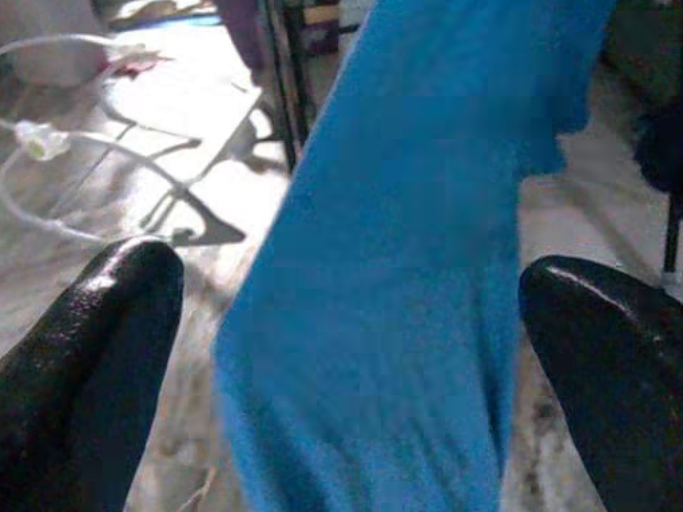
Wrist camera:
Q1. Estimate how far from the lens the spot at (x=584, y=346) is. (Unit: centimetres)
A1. 8.2 centimetres

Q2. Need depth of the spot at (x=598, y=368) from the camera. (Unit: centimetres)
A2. 7.9 centimetres

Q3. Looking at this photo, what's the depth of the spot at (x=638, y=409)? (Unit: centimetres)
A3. 7.0 centimetres

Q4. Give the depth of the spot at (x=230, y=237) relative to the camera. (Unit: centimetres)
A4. 114.2 centimetres

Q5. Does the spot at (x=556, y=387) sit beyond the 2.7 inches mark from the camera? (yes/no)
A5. yes

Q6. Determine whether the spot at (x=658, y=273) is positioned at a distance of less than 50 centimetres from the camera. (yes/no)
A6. no

